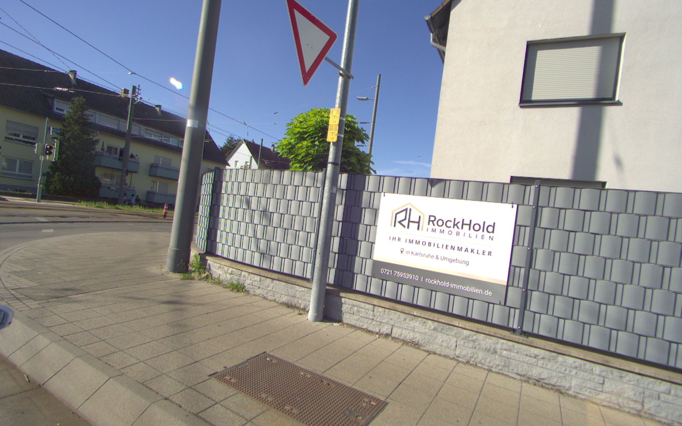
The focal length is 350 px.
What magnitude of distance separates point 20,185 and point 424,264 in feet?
122

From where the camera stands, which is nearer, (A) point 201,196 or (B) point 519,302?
(B) point 519,302

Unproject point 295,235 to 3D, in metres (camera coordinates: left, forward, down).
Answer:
(0.65, 4.89, 0.17)

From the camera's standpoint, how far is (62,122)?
30.5 m

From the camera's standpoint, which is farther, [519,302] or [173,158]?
[173,158]

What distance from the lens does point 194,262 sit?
658cm

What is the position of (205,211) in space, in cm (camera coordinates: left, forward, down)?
(259, 662, -21)

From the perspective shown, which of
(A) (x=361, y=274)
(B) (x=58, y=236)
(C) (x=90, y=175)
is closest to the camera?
(A) (x=361, y=274)

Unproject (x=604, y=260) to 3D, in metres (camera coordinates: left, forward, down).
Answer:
(-2.39, 3.20, 0.33)

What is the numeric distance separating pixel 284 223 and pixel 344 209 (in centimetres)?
100

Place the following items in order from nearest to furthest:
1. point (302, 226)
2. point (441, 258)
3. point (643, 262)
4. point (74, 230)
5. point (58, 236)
point (643, 262), point (441, 258), point (302, 226), point (58, 236), point (74, 230)

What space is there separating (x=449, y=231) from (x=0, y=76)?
4035 cm

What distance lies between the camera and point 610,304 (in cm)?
315

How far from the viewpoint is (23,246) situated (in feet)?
22.4

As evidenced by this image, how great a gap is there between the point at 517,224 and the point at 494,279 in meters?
0.60

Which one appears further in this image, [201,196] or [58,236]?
[58,236]

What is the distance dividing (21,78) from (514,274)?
42.0 metres

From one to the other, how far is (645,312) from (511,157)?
5370mm

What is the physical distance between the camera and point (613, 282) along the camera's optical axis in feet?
10.4

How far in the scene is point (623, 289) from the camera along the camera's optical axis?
310 cm

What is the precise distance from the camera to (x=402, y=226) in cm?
413

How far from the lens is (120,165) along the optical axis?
34559mm

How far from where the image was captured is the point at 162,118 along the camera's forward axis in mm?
44089
